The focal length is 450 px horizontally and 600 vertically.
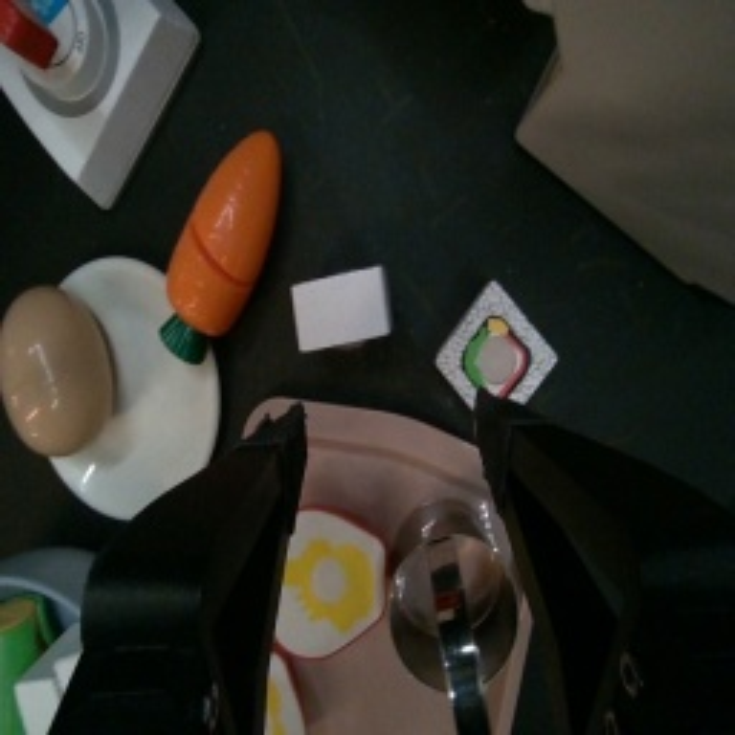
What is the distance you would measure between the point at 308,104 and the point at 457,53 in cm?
7.4

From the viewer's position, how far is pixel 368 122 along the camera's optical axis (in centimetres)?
21.8

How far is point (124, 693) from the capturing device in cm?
6.7

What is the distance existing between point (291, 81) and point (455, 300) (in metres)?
0.11

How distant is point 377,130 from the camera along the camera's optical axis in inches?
8.56

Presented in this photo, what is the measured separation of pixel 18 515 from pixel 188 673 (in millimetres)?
245

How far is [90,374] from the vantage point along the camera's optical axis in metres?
0.21

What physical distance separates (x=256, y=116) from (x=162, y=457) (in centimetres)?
13.6

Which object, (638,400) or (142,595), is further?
(638,400)

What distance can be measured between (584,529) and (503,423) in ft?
0.12

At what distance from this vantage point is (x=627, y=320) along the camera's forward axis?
0.21m

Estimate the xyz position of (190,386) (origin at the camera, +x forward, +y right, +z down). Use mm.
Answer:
(223, -87, 6)

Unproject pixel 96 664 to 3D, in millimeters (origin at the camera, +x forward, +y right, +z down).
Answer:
(70, -42, 35)

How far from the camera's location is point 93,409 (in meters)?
0.22

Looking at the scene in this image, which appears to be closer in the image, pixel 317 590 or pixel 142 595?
pixel 142 595

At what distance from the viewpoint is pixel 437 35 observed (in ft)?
0.70

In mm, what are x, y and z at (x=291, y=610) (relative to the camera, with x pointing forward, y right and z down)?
(207, -35, 83)

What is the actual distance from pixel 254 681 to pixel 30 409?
0.555 ft

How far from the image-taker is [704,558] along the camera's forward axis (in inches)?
2.80

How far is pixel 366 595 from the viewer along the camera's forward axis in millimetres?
206

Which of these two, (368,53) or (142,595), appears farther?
(368,53)
